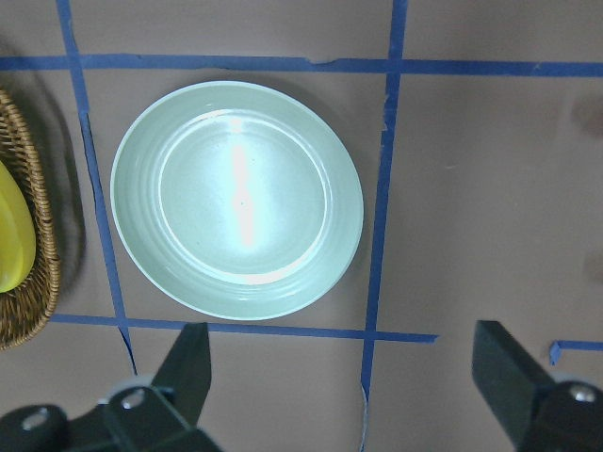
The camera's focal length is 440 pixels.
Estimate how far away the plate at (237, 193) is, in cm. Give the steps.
Actual size ≈ 19.5 cm
Opposite edges: (111, 200), (362, 200)
Size in the image = 362 - 111 = 251 px
Distance from the camera = focal length × actual size / size in the image = 440 × 19.5 / 251 = 34.2 cm
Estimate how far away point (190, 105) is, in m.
0.320
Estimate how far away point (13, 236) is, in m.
0.345
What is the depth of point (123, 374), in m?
0.451
